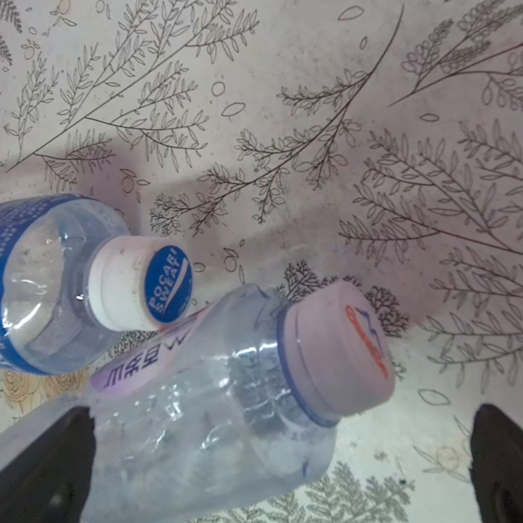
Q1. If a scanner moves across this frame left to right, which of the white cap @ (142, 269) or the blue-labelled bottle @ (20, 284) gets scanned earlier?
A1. the blue-labelled bottle

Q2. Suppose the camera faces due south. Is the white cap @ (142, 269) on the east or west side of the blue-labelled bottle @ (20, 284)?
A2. west

